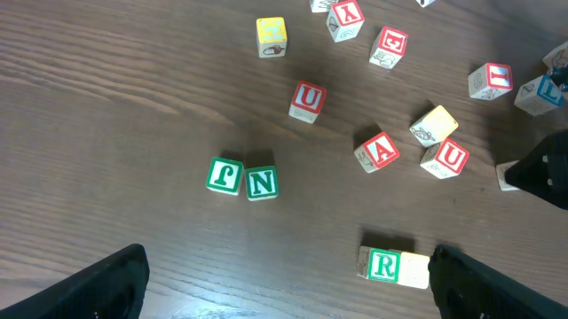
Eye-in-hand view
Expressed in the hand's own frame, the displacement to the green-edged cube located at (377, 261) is 8.7 centimetres to the right, 13.3 centimetres down and 13.0 centimetres forward.
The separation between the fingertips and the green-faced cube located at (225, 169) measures 18.8 centimetres.
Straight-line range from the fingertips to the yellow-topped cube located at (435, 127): 26.9 centimetres.
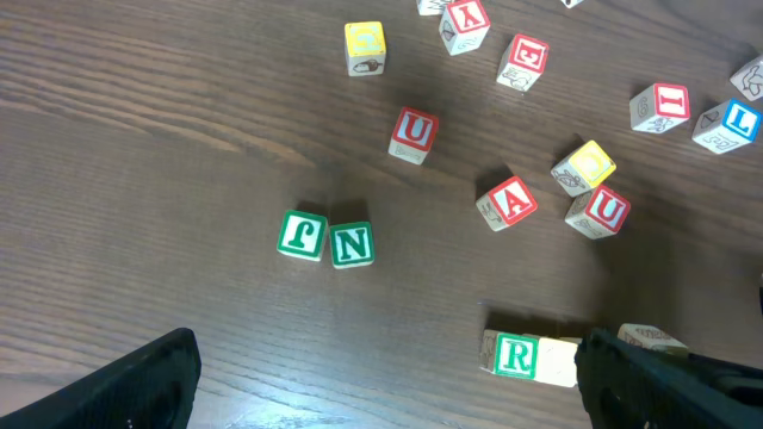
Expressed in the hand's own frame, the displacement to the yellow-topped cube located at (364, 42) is 1.5 centimetres to the left, 6.0 centimetres up and 26.4 centimetres forward.
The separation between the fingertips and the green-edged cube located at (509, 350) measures 20.4 centimetres.
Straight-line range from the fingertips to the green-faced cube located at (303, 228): 18.8 centimetres.
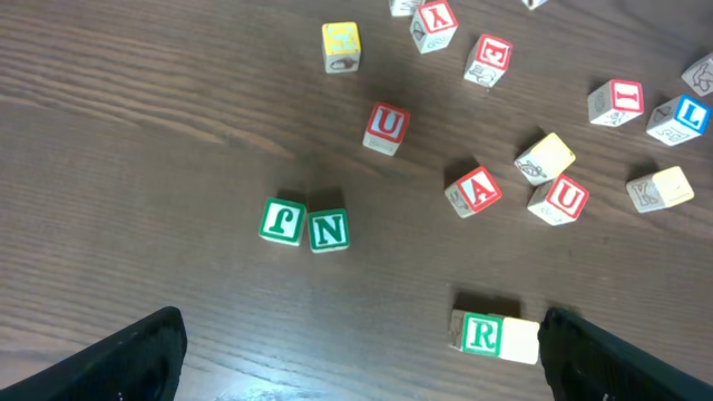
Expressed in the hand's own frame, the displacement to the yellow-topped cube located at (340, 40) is 1.6 centimetres to the left, 5.9 centimetres up and 26.7 centimetres forward.
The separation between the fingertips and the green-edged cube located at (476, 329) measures 20.6 centimetres.
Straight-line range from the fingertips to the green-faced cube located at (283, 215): 18.8 centimetres.
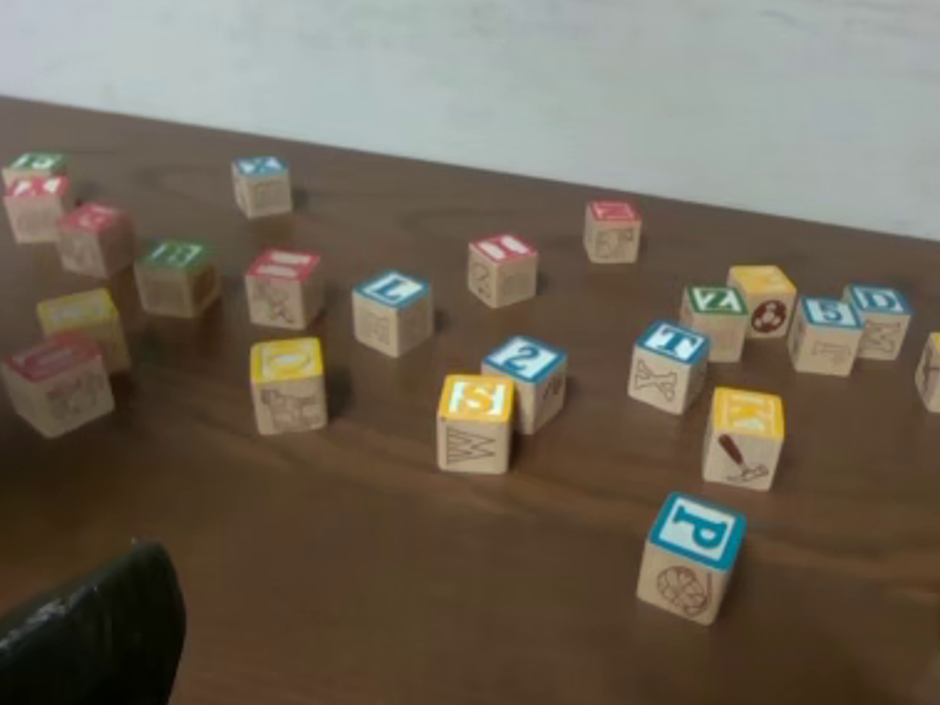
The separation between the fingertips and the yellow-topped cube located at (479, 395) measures 25.5 centimetres.
